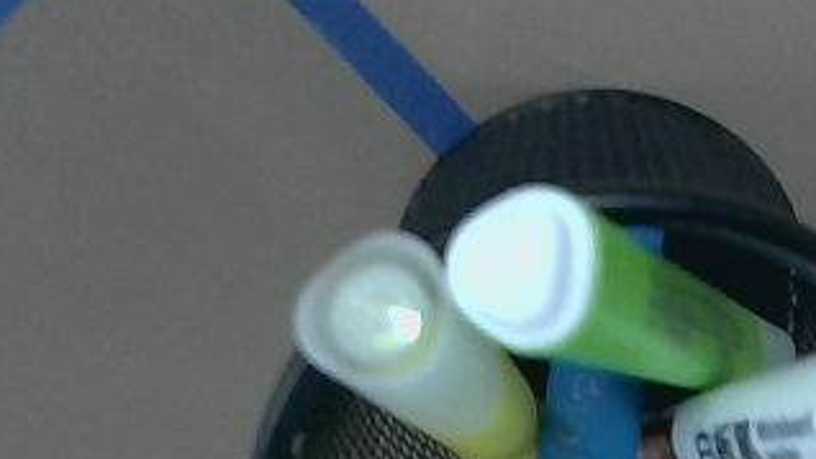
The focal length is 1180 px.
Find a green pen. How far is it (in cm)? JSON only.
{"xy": [552, 278], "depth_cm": 11.0}
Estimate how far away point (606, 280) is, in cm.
11.2
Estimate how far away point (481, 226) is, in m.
0.11
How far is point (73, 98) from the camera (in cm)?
22.6
